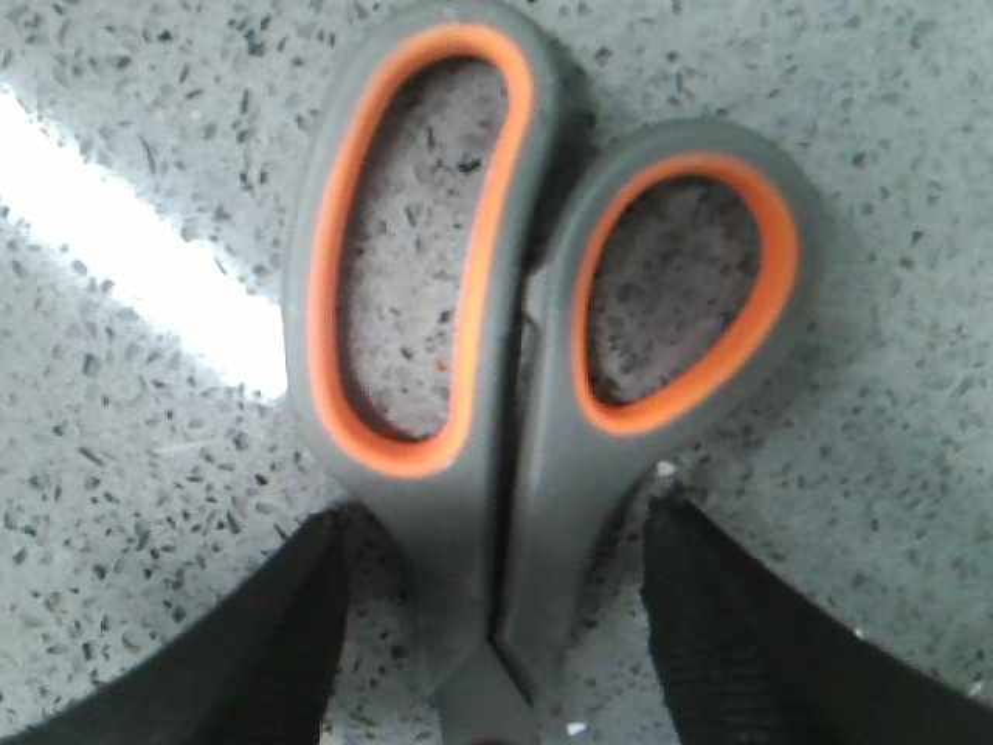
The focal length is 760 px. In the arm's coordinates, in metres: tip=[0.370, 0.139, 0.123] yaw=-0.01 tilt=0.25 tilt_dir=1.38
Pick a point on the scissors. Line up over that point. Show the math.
Scissors: pixel (494, 505)
Going straight down, the gripper lands at: (505, 557)
Offset right in the image ≈ -0.002 m
Offset up in the image ≈ 0.009 m
Image right, in the arm's axes = (cos(yaw), sin(yaw)) = (cos(-0.01), sin(-0.01)) = (1.000, -0.010)
Image up, in the arm's axes = (-sin(yaw), cos(yaw)) = (0.010, 1.000)
Move = offset right * image right + offset up * image up = -0.002 * (1.000, -0.010) + 0.009 * (0.010, 1.000) = (-0.002, 0.009) m
Target = tip + move = (0.370, 0.139) + (-0.002, 0.009) = (0.368, 0.148) m
Length of the move = sqrt((-0.002)^2 + 0.009^2) = 0.009 m
Lined up before moving (within 0.02 m)? 0.009 < 0.02, so yes
